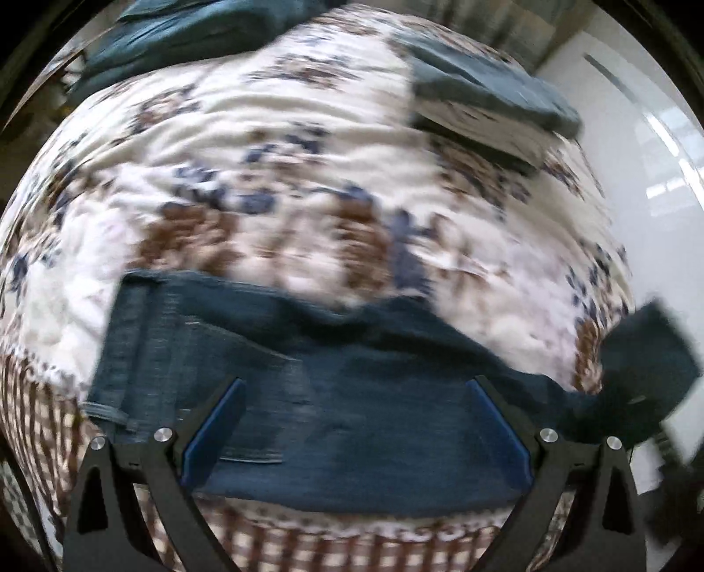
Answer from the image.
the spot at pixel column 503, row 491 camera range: 19 centimetres
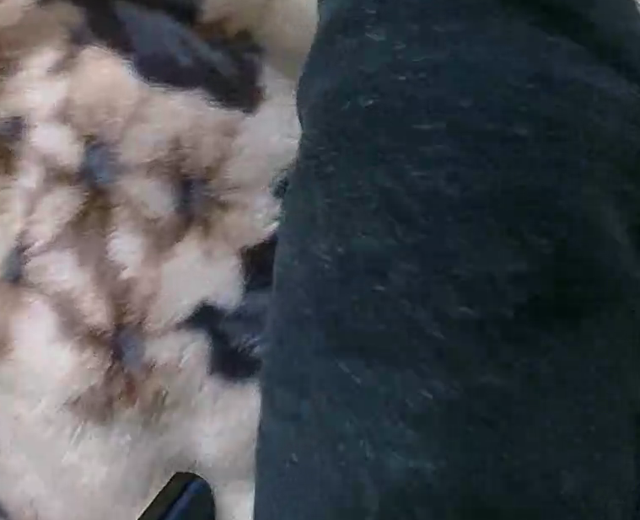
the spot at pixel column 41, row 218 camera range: 10 centimetres
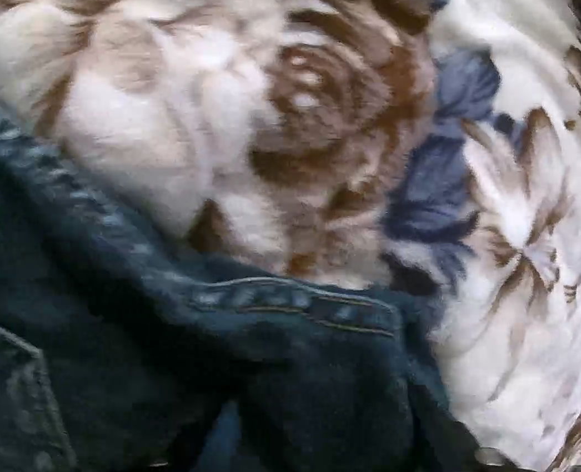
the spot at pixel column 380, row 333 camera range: 10 centimetres
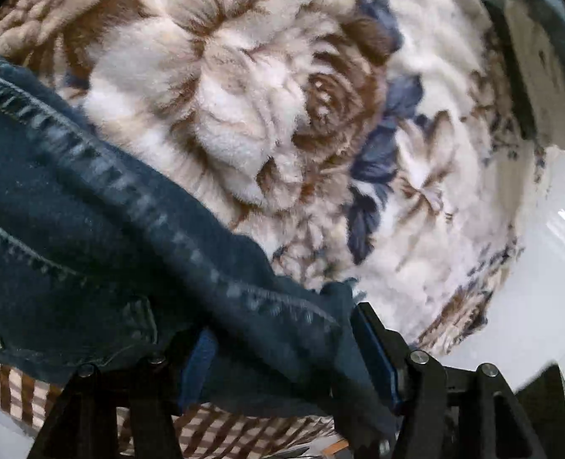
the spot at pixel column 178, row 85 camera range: 10 centimetres
